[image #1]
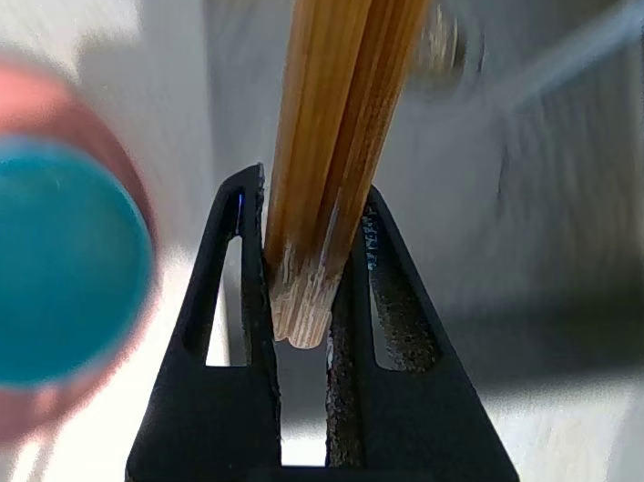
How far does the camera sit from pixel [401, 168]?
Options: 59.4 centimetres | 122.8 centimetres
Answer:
59.4 centimetres
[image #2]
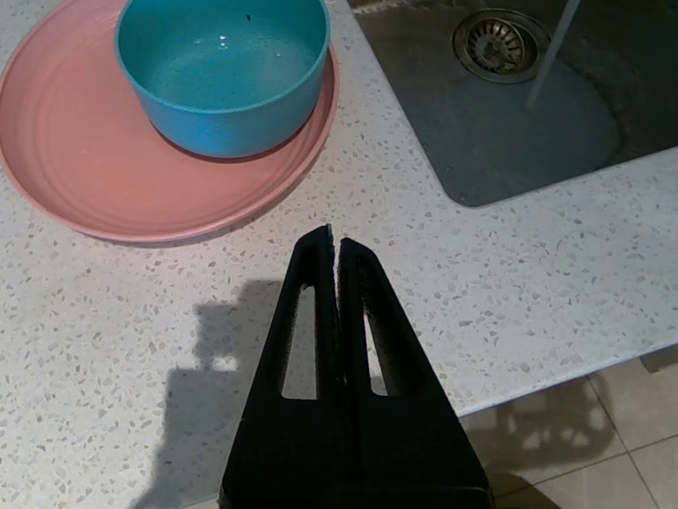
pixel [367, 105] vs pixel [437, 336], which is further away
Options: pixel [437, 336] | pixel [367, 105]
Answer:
pixel [367, 105]
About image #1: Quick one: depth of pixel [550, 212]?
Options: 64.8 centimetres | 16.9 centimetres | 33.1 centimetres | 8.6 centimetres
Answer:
64.8 centimetres
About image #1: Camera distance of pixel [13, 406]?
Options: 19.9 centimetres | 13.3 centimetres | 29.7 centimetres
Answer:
29.7 centimetres
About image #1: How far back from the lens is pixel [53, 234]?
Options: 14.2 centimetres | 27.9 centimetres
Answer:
27.9 centimetres
